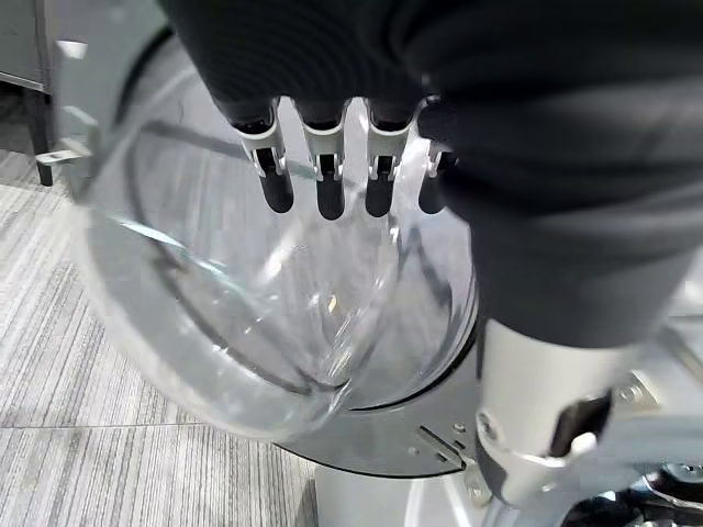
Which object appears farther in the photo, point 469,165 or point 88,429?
point 88,429

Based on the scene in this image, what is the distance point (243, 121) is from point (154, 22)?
17.2 centimetres

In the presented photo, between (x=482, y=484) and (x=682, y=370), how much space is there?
0.503 ft

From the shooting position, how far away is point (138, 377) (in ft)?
1.91

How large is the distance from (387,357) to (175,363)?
170 mm

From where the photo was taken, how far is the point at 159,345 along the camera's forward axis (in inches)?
10.79

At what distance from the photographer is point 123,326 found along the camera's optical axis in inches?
10.63

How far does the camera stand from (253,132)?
12.3cm

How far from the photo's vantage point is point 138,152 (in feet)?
0.82

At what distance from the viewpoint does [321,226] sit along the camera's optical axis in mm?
270

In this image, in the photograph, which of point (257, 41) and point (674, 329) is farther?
point (674, 329)

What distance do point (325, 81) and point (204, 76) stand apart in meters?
0.03

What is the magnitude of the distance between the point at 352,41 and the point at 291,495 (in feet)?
2.14

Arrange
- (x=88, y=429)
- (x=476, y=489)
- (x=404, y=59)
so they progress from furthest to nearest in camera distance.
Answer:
1. (x=88, y=429)
2. (x=476, y=489)
3. (x=404, y=59)

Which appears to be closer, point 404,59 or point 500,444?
point 404,59

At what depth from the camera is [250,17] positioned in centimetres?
6.3

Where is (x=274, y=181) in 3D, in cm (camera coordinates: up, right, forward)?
(5.1, -4.2, 16.8)

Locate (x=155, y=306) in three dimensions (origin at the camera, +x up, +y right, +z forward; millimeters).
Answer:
(-17, -166, 279)

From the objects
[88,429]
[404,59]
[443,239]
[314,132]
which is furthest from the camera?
[88,429]

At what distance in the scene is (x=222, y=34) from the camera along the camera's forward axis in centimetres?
6.8

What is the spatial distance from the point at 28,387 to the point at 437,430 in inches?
23.21

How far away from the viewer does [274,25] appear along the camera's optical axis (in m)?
0.06

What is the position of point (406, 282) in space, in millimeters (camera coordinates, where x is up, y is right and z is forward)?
(2, 34, 244)
